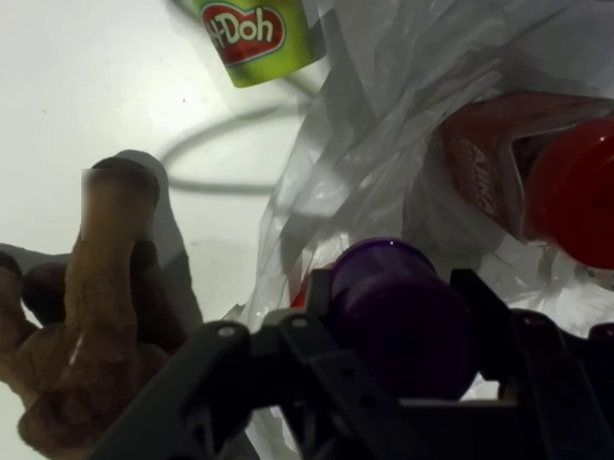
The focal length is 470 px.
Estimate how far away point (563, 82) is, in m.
0.206
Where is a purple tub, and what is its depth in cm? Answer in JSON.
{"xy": [400, 325], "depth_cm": 13.9}
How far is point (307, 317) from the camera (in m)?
0.126
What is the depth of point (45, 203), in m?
0.240
